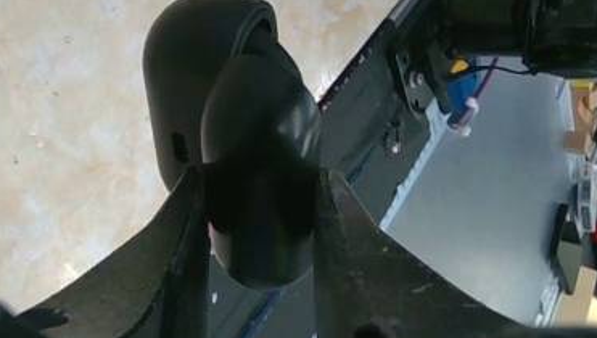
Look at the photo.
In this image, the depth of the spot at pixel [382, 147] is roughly 49.9 centimetres.
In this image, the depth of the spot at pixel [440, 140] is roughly 58.7 centimetres.
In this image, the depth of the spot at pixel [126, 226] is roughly 31.6 centimetres.
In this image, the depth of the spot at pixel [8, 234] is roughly 26.7 centimetres.
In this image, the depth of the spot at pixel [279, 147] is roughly 13.5 centimetres.
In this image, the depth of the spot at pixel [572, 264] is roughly 97.7 centimetres.
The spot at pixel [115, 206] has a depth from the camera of 30.9 centimetres.
